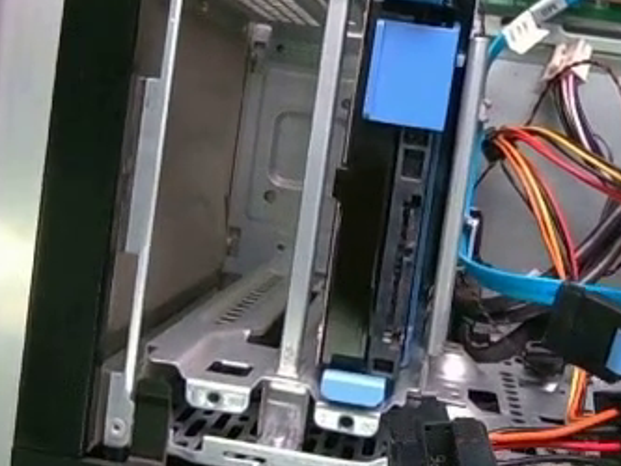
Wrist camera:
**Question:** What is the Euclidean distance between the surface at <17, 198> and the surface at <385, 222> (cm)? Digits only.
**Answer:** 25.3

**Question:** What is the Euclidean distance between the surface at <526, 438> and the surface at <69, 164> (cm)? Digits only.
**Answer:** 12.7

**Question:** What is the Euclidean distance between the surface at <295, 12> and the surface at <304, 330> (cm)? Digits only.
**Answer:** 14.4

